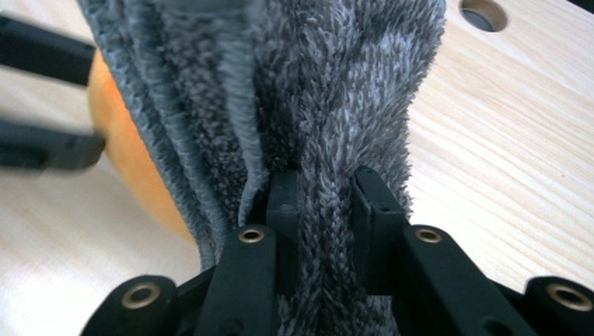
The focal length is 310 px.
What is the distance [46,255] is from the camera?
16.9cm

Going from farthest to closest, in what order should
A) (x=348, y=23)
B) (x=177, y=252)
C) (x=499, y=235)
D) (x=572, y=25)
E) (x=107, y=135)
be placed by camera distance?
(x=572, y=25), (x=499, y=235), (x=177, y=252), (x=107, y=135), (x=348, y=23)

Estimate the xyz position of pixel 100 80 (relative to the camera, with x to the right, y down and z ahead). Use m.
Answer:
(-0.079, -0.035, 0.122)

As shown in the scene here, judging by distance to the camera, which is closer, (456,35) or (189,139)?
(189,139)

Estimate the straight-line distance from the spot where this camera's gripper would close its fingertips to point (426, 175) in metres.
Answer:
0.14

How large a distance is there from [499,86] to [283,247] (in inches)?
10.74

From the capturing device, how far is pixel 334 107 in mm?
93

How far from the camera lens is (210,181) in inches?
3.69

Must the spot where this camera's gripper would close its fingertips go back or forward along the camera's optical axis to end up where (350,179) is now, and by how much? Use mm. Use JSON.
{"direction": "back", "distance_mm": 19}

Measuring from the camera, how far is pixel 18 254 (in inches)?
6.62

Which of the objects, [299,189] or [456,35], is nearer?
[299,189]

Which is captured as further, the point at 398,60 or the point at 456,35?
the point at 456,35

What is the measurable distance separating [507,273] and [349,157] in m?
0.18

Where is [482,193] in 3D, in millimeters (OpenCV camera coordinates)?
(134, 19, 218)

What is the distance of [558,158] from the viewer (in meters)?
0.24

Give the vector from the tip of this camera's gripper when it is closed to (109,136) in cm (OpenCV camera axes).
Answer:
(-8.5, -1.9, 1.2)

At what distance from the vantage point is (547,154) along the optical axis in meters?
0.24

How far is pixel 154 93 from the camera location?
0.08 m

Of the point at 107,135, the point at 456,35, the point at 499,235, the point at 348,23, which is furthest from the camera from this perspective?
the point at 456,35

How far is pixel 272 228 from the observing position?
0.07 meters

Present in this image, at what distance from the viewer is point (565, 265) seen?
0.20 meters

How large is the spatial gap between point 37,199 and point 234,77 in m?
0.18

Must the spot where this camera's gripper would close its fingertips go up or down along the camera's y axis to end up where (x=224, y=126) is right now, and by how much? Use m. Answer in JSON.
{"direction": "up", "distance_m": 0.018}

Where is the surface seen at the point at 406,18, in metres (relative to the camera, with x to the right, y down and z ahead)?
(0.035, -0.047, 0.095)

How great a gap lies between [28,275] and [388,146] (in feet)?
0.65

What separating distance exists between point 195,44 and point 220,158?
33 millimetres

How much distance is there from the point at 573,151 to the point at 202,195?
0.963 feet
